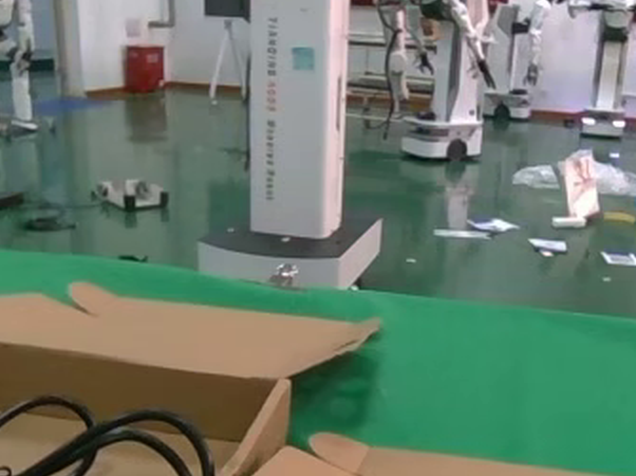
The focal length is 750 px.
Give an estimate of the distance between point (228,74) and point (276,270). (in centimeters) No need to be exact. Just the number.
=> 522
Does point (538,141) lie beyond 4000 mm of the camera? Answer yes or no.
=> Yes
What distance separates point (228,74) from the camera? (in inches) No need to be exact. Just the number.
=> 292
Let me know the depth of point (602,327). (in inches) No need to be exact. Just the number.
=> 28
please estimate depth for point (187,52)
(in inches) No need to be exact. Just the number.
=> 295
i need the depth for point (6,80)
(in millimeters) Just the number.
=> 6001
